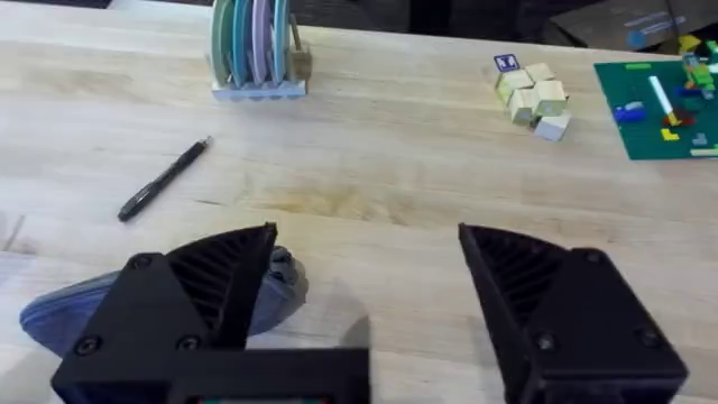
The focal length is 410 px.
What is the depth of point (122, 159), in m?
0.518
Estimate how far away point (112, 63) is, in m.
0.601
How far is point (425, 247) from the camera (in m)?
0.453
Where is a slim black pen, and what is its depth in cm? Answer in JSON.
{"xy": [153, 189], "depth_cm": 48.9}
